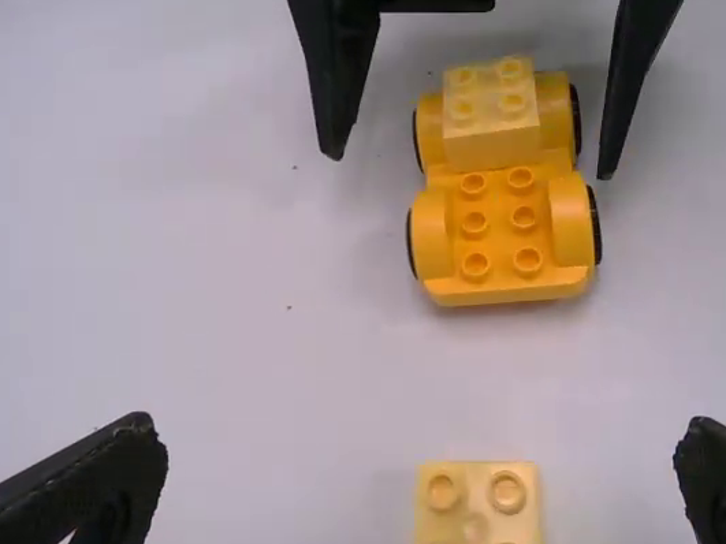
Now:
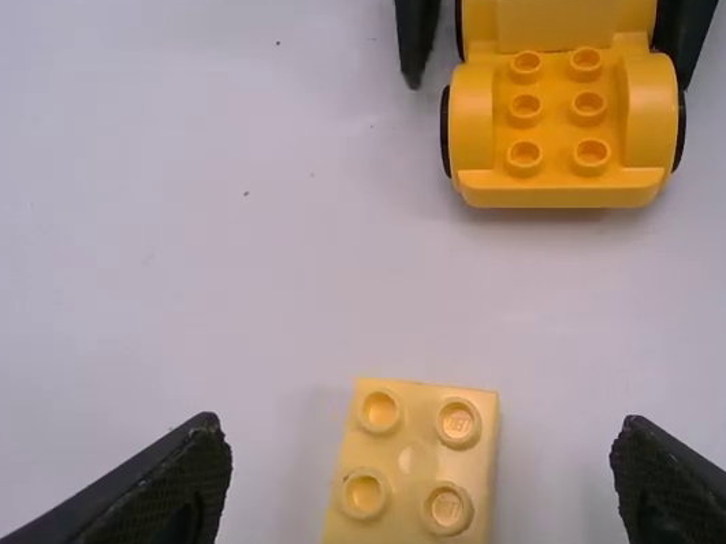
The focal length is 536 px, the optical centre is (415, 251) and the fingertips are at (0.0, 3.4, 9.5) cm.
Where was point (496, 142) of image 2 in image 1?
[453, 254]
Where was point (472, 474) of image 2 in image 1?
[525, 534]
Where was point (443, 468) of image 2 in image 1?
[501, 531]
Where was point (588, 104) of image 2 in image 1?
[524, 215]
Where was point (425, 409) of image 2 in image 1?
[478, 483]
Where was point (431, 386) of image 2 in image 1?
[480, 463]
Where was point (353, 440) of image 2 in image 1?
[423, 519]
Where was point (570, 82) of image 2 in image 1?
[510, 197]
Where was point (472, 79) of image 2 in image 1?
[427, 206]
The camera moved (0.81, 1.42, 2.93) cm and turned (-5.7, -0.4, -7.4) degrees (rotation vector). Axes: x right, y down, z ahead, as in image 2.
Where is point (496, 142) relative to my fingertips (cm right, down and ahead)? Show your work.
In image 1: (453, 254)
Lens distortion: small
With the camera's turn undone = (453, 254) rotated by (5.7, 0.4, 7.4) degrees = (460, 206)
Shift in y = 206 − 142 = 64 px
Pixels from centre = 206 − 251 = -45 px
Depth = (focal length × move down − pixels from centre × move ahead) / shift = (536 × 1.42 − (-45) × 2.93) / 64 = (761.12 − (-131.85)) / 64 = 892.97 / 64 = 14.0 cm
Right of the camera = (x − centre x) × depth / focal length = (496 − 415) × 14.0 / 536 = 2.1 cm
Down from the camera = (y − centre y) × depth / focal length = (142 − 251) × 14.0 / 536 = -2.8 cm
Offset = (right, down, depth) − fingertips = (2.1, -2.8, 14.0) − (0.0, 3.4, 9.5) = (2.1, -6.2, 4.5) cm
Between the fingers? no
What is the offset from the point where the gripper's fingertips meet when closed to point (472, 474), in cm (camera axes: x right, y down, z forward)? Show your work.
In image 1: (525, 534)
Lens distortion: small
With the camera's turn undone = (525, 534) rotated by (5.7, 0.4, 7.4) degrees = (491, 481)
Shift in x = 491 − 472 = 19 px
Pixels from centre = 491 − 415 = 76 px
Depth = (focal length × move right − pixels from centre × move ahead) / shift = (536 × 0.81 − 76 × 2.93) / 19 = (434.16 − 222.68) / 19 = 211.48 / 19 = 11.1 cm
Right of the camera = (x − centre x) × depth / focal length = (472 − 415) × 11.1 / 536 = 1.2 cm
Down from the camera = (y − centre y) × depth / focal length = (474 − 251) × 11.1 / 536 = 4.6 cm
Offset = (right, down, depth) − fingertips = (1.2, 4.6, 11.1) − (0.0, 3.4, 9.5) = (1.2, 1.2, 1.6) cm
Between the fingers? no
